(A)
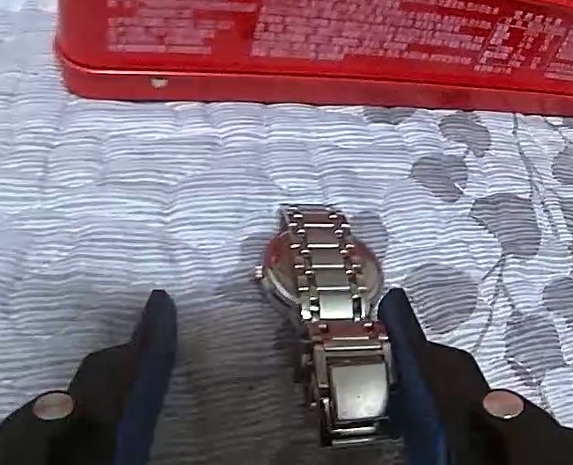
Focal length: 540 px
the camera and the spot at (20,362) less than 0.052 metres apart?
No.
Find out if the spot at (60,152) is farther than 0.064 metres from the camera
Yes.
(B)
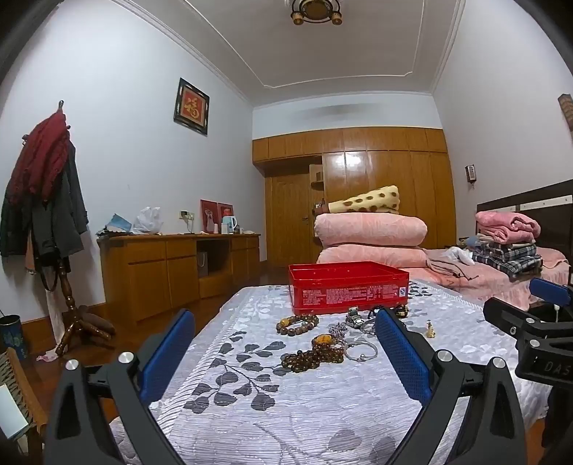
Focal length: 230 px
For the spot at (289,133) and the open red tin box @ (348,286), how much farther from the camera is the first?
Approximately 3.505 metres.
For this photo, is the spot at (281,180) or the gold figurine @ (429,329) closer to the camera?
The gold figurine @ (429,329).
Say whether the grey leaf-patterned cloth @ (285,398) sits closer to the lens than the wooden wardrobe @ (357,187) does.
Yes.
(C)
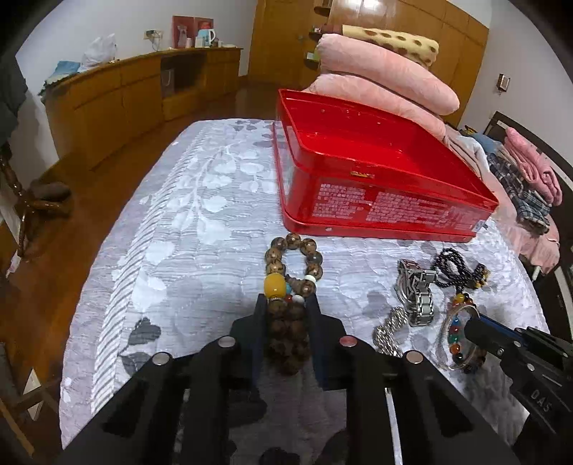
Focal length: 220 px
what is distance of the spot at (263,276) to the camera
Approximately 0.141 metres.
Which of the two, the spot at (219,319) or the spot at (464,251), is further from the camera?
The spot at (464,251).
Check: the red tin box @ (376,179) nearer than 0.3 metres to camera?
Yes.
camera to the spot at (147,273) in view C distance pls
Approximately 0.126 metres.
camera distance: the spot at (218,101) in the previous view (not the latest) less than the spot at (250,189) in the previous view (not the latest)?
Yes.
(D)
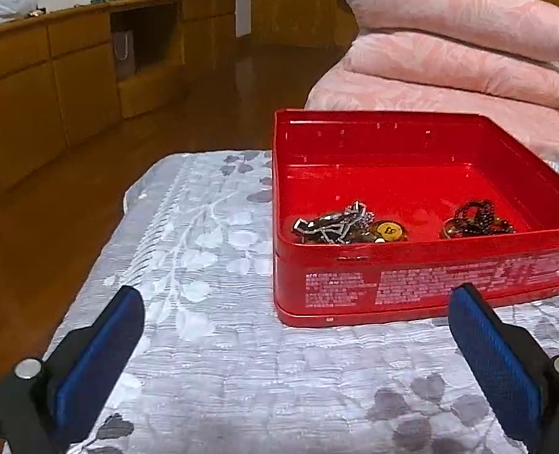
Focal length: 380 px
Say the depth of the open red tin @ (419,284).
Approximately 0.221 metres.
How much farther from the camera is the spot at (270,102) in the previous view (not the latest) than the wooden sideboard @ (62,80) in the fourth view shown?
0.737 metres.
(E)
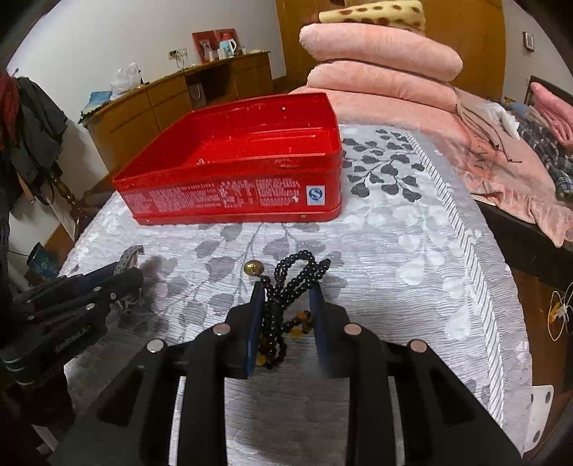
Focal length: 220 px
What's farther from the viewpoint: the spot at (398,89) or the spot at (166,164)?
The spot at (398,89).
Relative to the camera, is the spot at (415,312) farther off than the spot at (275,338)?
Yes.
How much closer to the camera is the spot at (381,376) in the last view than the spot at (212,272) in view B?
2.243 metres.
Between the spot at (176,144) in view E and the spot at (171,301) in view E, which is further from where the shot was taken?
The spot at (176,144) in view E.
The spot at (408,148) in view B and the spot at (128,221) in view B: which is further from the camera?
The spot at (408,148) in view B.
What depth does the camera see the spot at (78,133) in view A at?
Approximately 0.154 metres.
